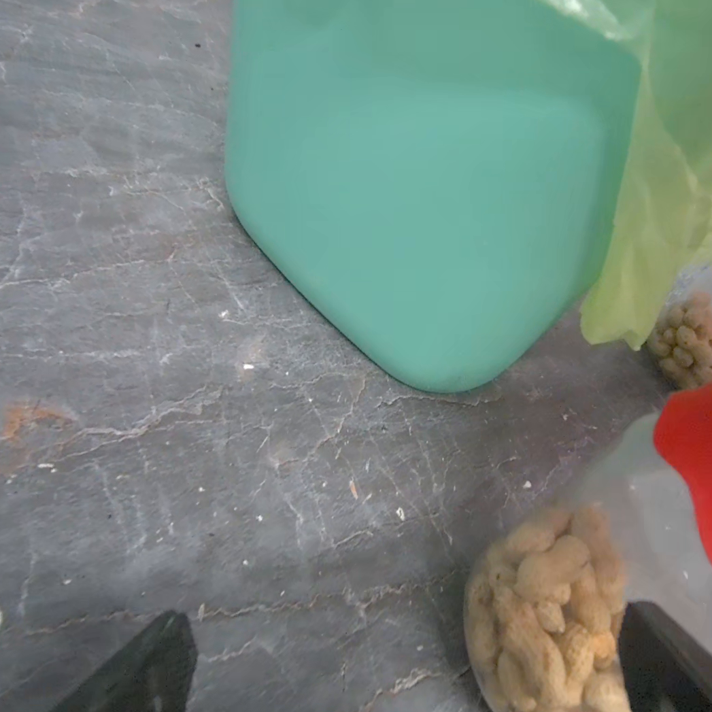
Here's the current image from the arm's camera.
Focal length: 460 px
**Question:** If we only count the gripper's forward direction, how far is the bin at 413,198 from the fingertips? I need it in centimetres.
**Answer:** roughly 10 centimetres

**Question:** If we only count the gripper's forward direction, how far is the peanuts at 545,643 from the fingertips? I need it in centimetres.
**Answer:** roughly 2 centimetres

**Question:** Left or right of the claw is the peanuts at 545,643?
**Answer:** right

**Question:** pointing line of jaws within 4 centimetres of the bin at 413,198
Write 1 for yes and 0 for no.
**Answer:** 0

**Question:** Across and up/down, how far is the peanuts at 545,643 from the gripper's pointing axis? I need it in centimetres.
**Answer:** 4 centimetres to the right, then 3 centimetres down

